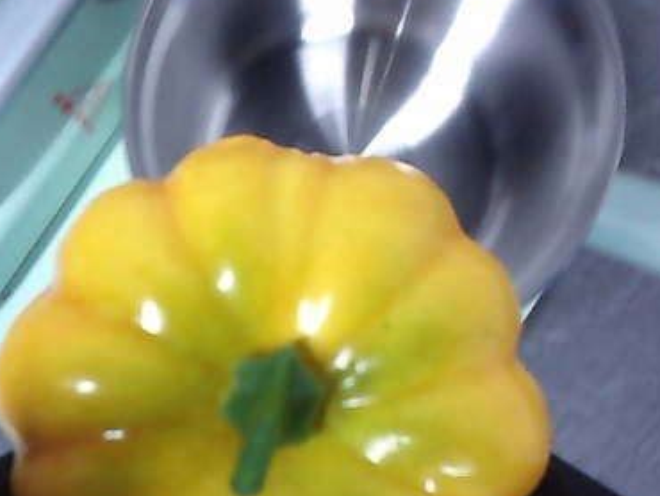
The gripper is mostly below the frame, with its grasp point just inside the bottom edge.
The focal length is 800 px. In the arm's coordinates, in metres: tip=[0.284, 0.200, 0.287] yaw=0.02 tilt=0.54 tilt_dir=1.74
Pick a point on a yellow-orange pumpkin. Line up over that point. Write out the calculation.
Yellow-orange pumpkin: pixel (275, 409)
Spot straight below the gripper: (277, 476)
Error right in the picture ~ 0.002 m
Error up in the picture ~ 0.010 m
Picture right, in the arm's axes = (cos(yaw), sin(yaw)) = (cos(0.02), sin(0.02)) = (1.000, 0.020)
Picture up, in the arm's axes = (-sin(yaw), cos(yaw)) = (-0.020, 1.000)
Move = error right * picture right + error up * picture up = 0.002 * (1.000, 0.020) + 0.010 * (-0.020, 1.000) = (0.002, 0.010) m
Goal = tip + move = (0.284, 0.200) + (0.002, 0.010) = (0.286, 0.210) m
Length of the move = sqrt(0.002**2 + 0.010**2) = 0.010 m
Lined up already (within 0.02 m)? 0.010 < 0.02, so yes
